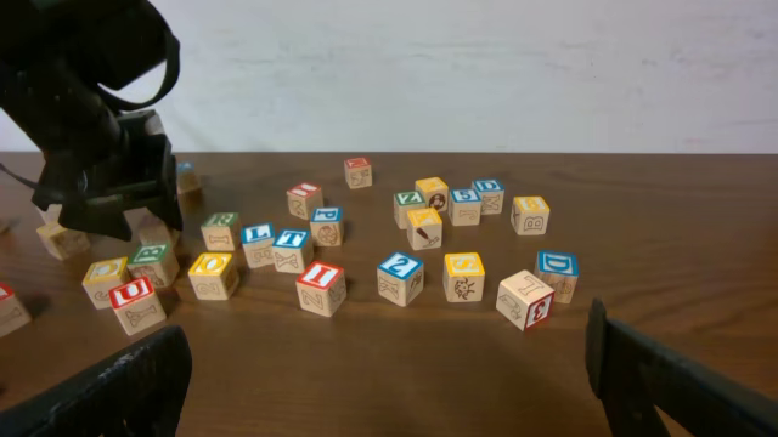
Tell me the width of the yellow-topped cube at (463, 266) in the real world. Use mm.
32 mm
What's the camera depth reading for the yellow-topped cube at (463, 266)? Use mm.
328 mm
